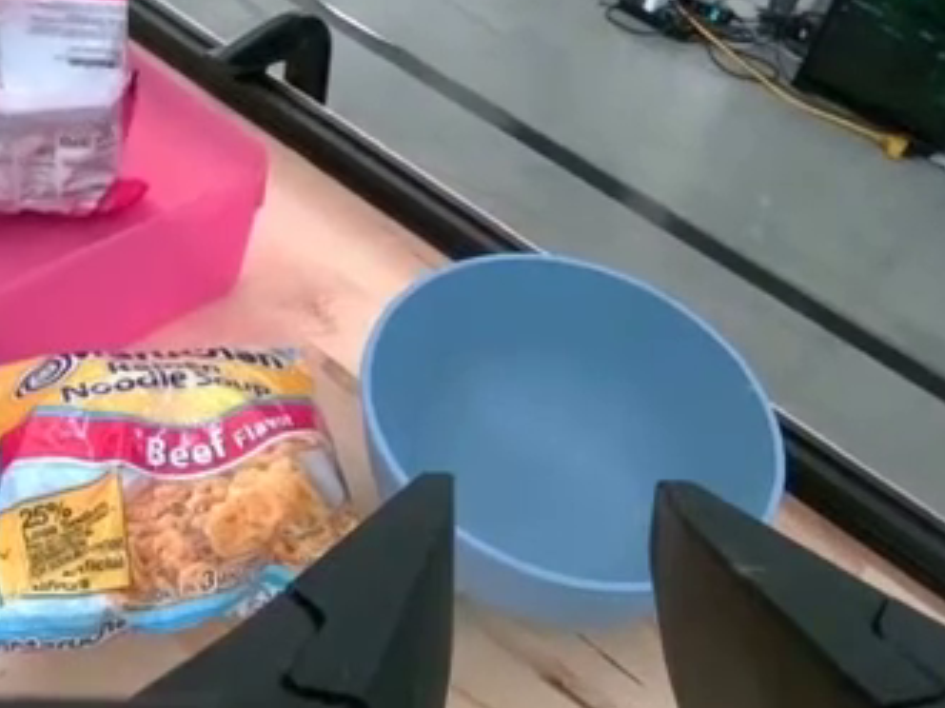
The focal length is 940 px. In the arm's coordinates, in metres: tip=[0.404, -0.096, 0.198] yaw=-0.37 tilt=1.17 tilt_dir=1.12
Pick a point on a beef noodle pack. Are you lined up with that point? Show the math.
Beef noodle pack: at (144, 483)
Spot straight below the gripper: below the picture
Gap right in the picture ≈ -0.085 m
Gap up in the picture ≈ 0.113 m
Picture right, in the arm's axes = (cos(yaw), sin(yaw)) = (cos(-0.37), sin(-0.37)) = (0.932, -0.362)
Picture up, in the arm's axes = (-sin(yaw), cos(yaw)) = (0.362, 0.932)
Move = gap right × picture right + gap up × picture up = -0.085 × (0.932, -0.362) + 0.113 × (0.362, 0.932) = (-0.038, 0.136) m
New position = tip + move = (0.404, -0.096) + (-0.038, 0.136) = (0.366, 0.040) m
Length of the move = √((-0.038)² + 0.136²) = 0.141 m
Lined up (within 0.02 m)? 0.141 ≥ 0.02, so no
